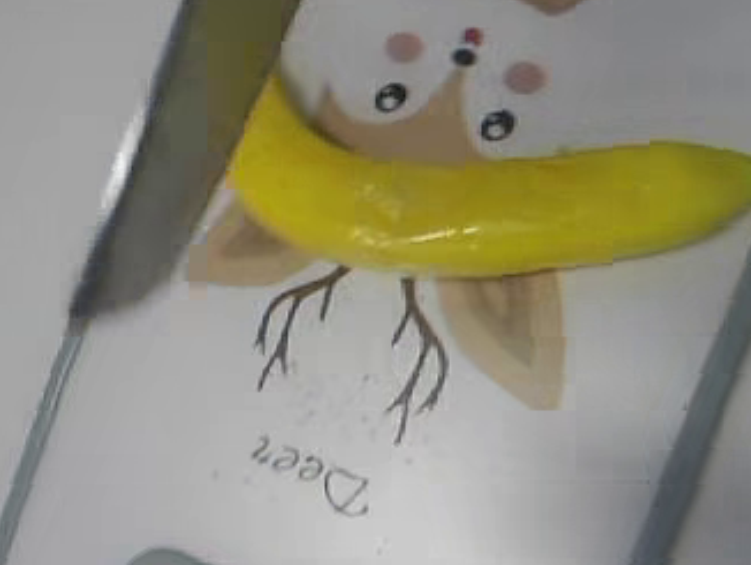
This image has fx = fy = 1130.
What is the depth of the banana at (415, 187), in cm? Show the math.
Physical span ≈ 14.9 cm
Opposite edges: (233, 157), (706, 236)
Span in the image = sqrt((706 - 233)^2 + (236 - 157)^2) = 480 px
Distance from the camera = focal length * physical span / span in the image = 1130 * 14.9 / 480 = 35.1 cm
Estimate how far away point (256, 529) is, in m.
0.397
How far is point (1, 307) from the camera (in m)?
0.449
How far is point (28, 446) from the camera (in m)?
0.434
